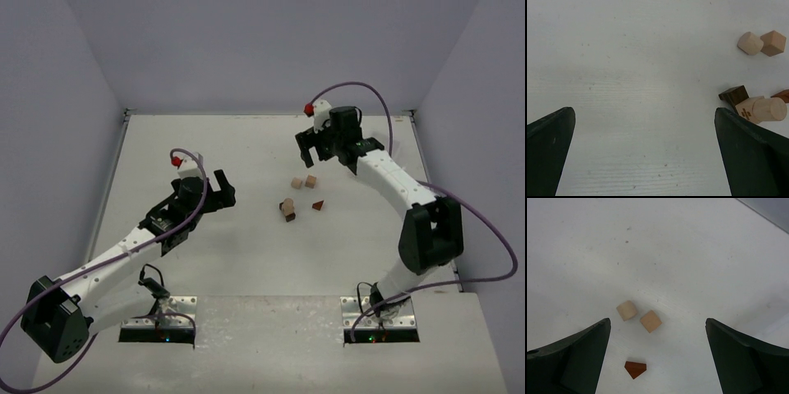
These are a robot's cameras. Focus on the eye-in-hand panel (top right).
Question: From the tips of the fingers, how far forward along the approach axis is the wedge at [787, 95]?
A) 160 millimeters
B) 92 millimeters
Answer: A) 160 millimeters

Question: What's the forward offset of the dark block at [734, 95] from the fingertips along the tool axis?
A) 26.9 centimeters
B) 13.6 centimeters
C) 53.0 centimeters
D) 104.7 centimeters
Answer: B) 13.6 centimeters

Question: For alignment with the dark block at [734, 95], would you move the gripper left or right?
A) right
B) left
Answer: A) right

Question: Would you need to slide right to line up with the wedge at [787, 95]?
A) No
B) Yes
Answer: B) Yes

